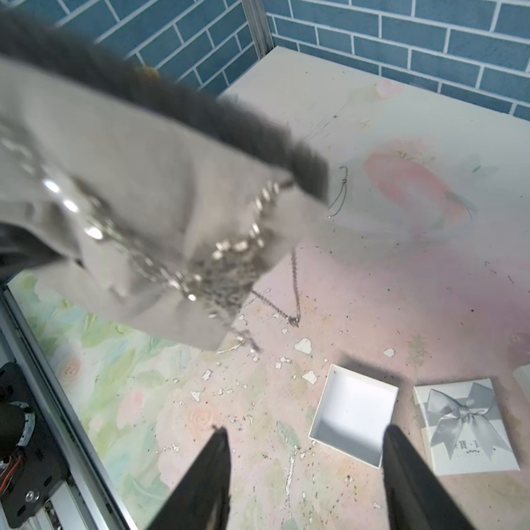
Give the lateral move that would center the gripper on the big grey bow at (445, 411). [cm] 14.0 to the right
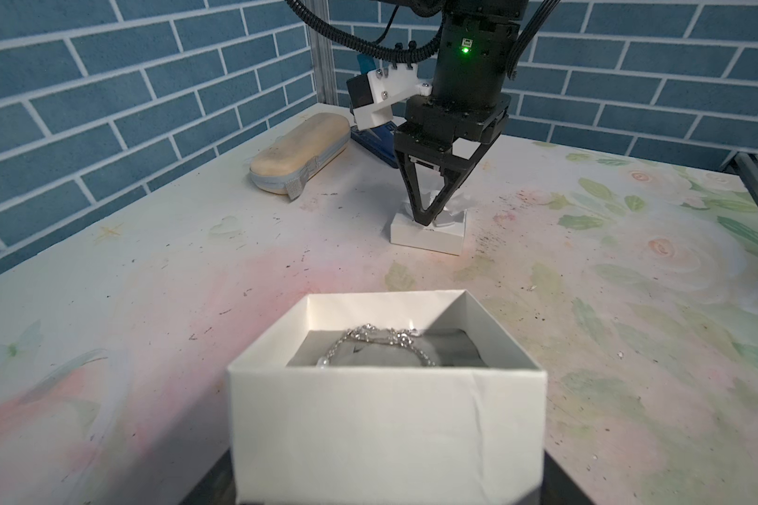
Give the lateral move that would center the gripper on the box at (360, 435). [cm] 0.4 to the left
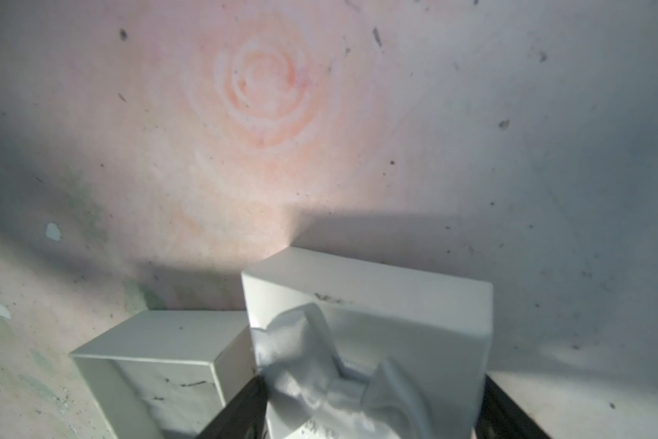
Give the lateral move that would center the gripper on the silver bow. [cm] 0.3 to the left
